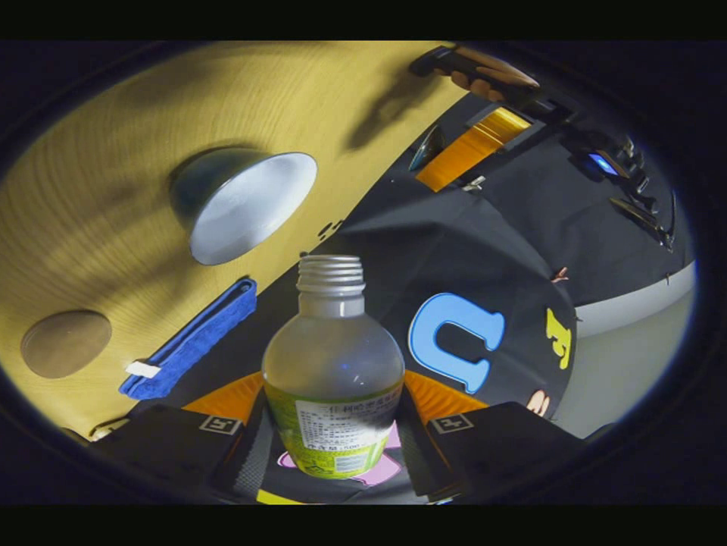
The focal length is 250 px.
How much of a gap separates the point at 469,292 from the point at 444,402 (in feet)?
1.829

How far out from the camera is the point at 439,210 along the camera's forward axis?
2.076 feet

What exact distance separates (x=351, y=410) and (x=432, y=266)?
0.575 meters

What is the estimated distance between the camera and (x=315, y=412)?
0.074 metres

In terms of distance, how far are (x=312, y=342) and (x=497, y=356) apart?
0.653 meters

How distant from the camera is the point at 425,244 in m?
0.624

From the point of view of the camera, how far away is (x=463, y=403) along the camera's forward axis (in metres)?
0.083

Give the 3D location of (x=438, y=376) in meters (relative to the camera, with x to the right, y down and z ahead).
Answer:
(0.200, 0.298, 0.548)

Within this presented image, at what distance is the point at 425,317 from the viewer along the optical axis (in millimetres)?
585

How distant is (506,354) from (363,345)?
0.655 metres

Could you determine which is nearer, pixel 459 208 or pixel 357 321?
pixel 357 321

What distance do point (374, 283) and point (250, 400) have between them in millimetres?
548

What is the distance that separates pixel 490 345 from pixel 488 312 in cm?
10.3

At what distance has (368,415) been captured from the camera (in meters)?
0.079

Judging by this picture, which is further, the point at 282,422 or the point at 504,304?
the point at 504,304

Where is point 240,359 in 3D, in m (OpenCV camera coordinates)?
(-0.248, 0.201, 0.417)

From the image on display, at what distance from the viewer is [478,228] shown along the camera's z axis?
613 millimetres

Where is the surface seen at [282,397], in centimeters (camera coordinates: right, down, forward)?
(-3.0, 5.5, 7.8)

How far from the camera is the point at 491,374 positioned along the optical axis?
1.780ft

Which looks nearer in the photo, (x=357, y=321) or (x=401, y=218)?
(x=357, y=321)

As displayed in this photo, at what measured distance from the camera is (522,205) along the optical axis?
58.9 centimetres
